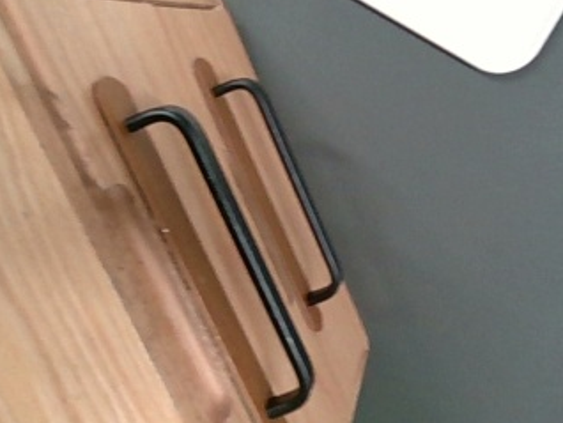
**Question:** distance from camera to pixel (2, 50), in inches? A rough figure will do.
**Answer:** 11

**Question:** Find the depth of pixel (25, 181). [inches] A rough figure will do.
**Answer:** 11

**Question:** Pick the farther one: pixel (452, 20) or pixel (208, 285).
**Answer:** pixel (452, 20)

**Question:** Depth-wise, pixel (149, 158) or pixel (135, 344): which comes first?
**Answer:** pixel (135, 344)

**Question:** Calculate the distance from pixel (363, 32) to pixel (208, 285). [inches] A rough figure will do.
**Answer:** 12

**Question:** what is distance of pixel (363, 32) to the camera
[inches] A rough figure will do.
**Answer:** 22

